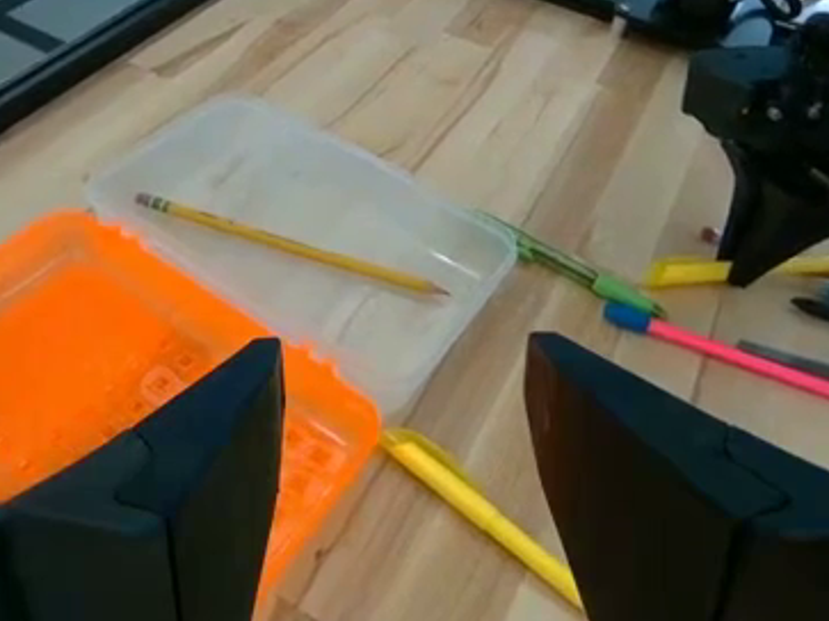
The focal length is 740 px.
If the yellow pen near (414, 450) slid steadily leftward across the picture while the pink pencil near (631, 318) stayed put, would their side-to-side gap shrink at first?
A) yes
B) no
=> B)
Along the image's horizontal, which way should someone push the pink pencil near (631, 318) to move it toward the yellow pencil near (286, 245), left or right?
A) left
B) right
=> A)
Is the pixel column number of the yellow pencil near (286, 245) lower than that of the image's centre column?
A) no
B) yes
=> B)
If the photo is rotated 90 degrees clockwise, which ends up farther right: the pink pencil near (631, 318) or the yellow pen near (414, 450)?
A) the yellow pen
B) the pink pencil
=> B)
